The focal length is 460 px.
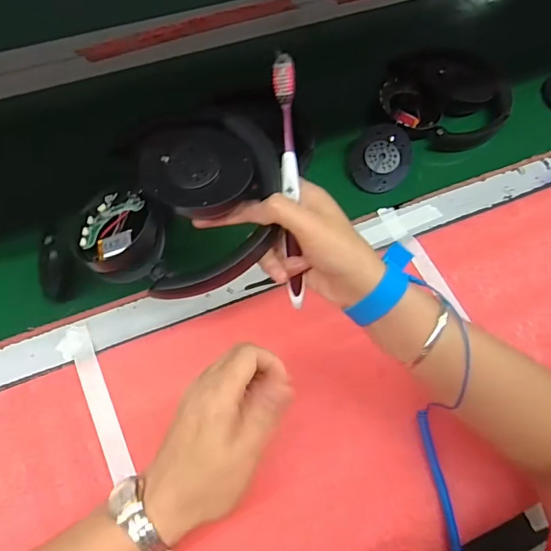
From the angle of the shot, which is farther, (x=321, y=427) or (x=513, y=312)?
(x=513, y=312)

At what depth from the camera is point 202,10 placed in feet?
2.097

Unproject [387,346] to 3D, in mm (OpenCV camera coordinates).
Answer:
(85, 55, 359)

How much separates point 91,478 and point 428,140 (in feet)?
1.707

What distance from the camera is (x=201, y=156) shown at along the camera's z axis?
35.0cm

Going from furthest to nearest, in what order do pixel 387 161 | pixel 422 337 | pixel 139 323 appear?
pixel 387 161, pixel 139 323, pixel 422 337

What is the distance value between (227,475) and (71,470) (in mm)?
187

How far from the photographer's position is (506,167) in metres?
0.582

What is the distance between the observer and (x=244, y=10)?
2.088ft

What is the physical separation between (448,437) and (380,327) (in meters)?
0.136

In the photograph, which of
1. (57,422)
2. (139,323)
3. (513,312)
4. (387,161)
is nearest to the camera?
(57,422)

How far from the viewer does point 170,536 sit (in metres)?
0.264

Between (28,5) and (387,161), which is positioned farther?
(28,5)

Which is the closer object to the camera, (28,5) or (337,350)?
(337,350)

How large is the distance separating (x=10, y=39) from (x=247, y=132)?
2.105ft

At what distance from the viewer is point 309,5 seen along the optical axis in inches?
26.17

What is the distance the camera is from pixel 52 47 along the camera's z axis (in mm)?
589

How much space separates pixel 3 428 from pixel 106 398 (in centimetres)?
8.8

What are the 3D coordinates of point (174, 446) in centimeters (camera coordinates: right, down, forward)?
(-6.2, 10.5, 27.7)

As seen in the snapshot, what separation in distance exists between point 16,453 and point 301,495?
9.58 inches

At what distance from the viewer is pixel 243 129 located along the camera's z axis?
0.354m

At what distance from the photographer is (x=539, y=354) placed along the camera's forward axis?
47.1 centimetres

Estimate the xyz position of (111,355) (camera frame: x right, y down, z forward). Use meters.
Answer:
(-0.155, 0.075, 0.418)
